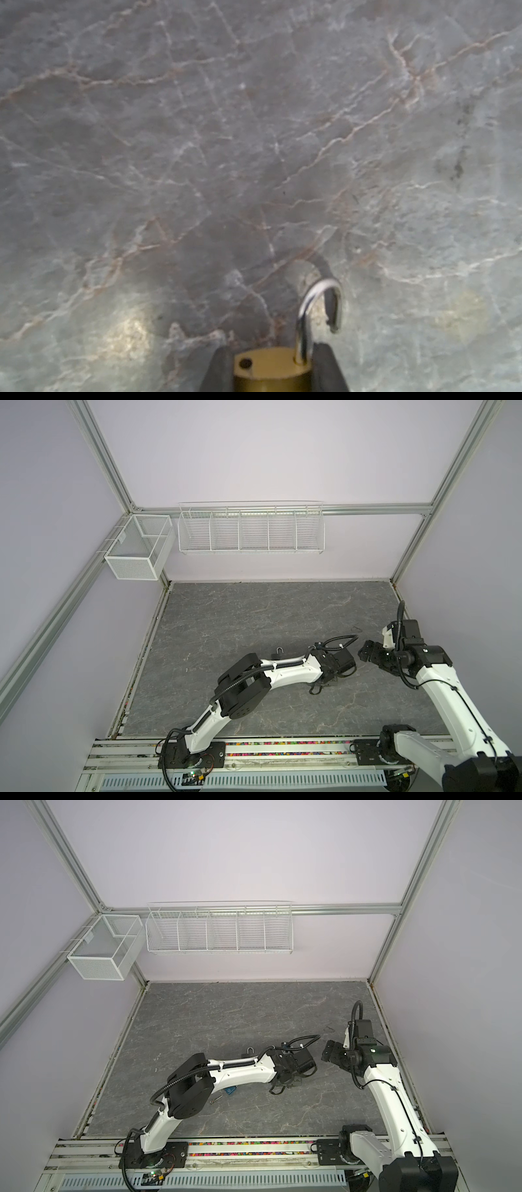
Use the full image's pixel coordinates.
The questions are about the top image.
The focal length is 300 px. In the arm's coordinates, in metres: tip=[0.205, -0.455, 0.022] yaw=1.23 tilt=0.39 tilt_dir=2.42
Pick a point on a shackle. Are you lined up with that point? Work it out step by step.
Shackle: pixel (323, 302)
Going straight down, the gripper lands at: (264, 367)
Error right in the picture ≈ 0.022 m
Error up in the picture ≈ 0.015 m
Picture right, in the arm's axes = (cos(yaw), sin(yaw)) = (cos(1.23), sin(1.23)) = (0.334, 0.942)
Picture up, in the arm's axes = (-sin(yaw), cos(yaw)) = (-0.942, 0.334)
Move = error right * picture right + error up * picture up = 0.022 * (0.334, 0.942) + 0.015 * (-0.942, 0.334) = (-0.007, 0.026) m
New position = tip + move = (0.205, -0.455) + (-0.007, 0.026) = (0.198, -0.429) m
Distance to move = sqrt((-0.007)^2 + 0.026^2) = 0.027 m
Lined up (within 0.02 m)? 0.027 >= 0.02, so no
